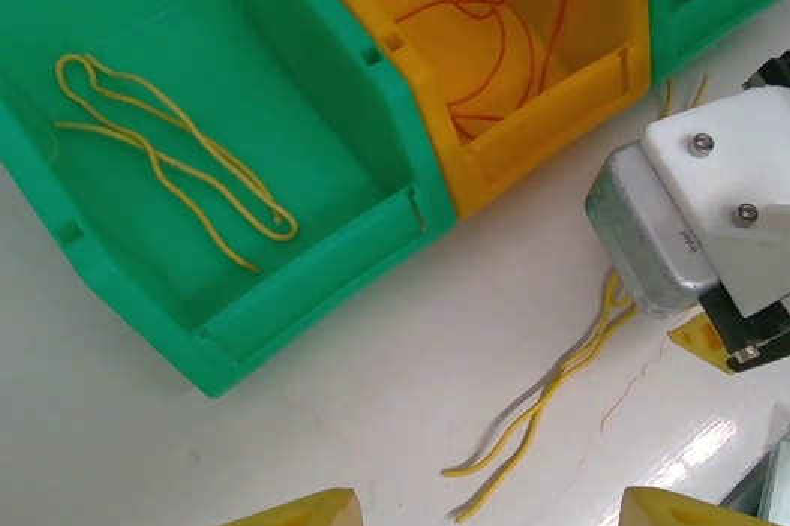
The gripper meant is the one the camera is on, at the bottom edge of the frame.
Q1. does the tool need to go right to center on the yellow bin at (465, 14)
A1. no

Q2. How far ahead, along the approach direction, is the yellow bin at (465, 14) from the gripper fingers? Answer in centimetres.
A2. 26 centimetres

